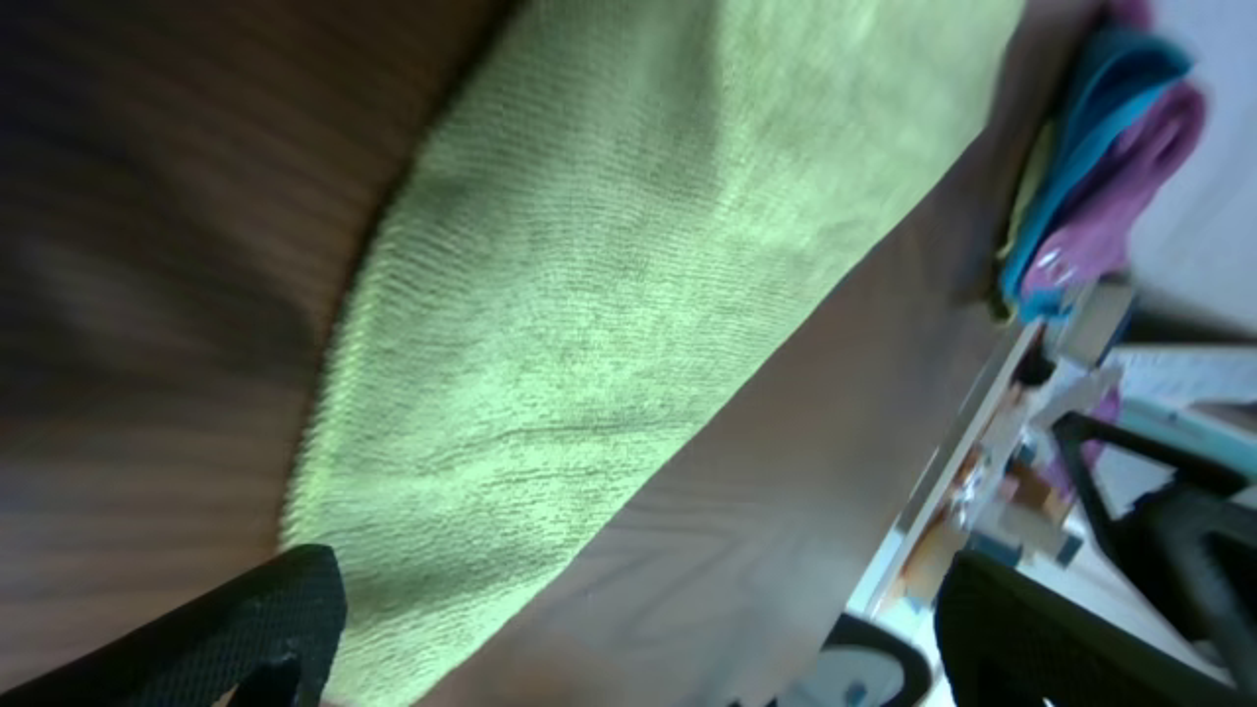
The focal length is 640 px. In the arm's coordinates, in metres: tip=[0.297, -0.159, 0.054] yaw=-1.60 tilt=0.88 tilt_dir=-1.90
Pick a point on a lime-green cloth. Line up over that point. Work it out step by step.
Lime-green cloth: at (682, 150)
Spot straight below the gripper: (386, 386)
Offset right in the image ≈ 0.086 m
Offset up in the image ≈ 0.026 m
Image right, in the arm's axes = (cos(yaw), sin(yaw)) = (cos(-1.60), sin(-1.60)) = (-0.029, -1.000)
Image up, in the arm's axes = (-sin(yaw), cos(yaw)) = (1.000, -0.029)
Move = offset right * image right + offset up * image up = 0.086 * (-0.029, -1.000) + 0.026 * (1.000, -0.029) = (0.024, -0.087) m
Target = tip + move = (0.297, -0.159) + (0.024, -0.087) = (0.321, -0.246) m
Length of the move = sqrt(0.024^2 + (-0.087)^2) = 0.090 m
Lined up before moving (within 0.02 m)? 0.090 >= 0.02, so no
